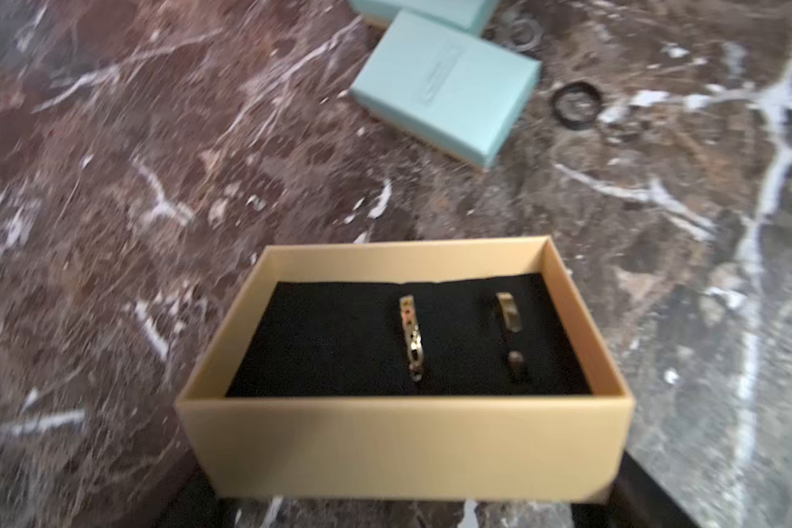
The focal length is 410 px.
Before I go further, how long is the tan box at (254, 449)? Measure in cm. A rough figure will do. Tell me briefly.
Best guess, 7 cm.

Find which of the tan box at (254, 449) and the large mint box at (438, 82) lies farther from the camera. Tell me briefly.
the large mint box

